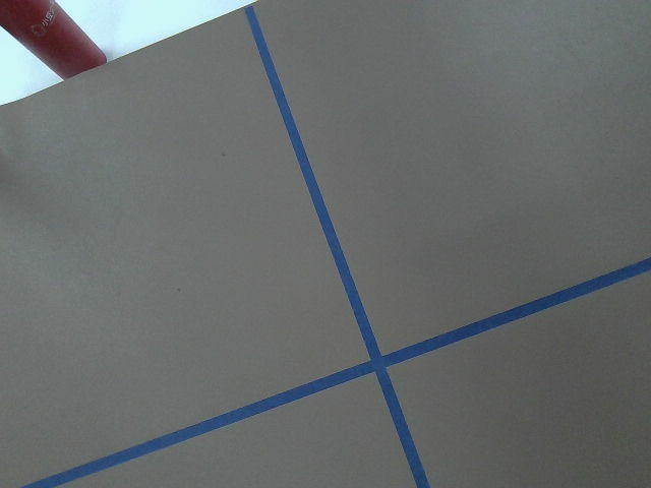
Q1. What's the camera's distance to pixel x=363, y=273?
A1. About 43.3 cm

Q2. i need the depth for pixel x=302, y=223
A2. About 45.1 cm

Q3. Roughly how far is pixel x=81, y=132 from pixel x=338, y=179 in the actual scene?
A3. About 28.2 cm

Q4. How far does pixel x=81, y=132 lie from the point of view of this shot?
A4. About 50.4 cm

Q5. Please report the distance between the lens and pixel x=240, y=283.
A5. About 44.6 cm

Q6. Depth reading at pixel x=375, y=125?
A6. About 46.2 cm

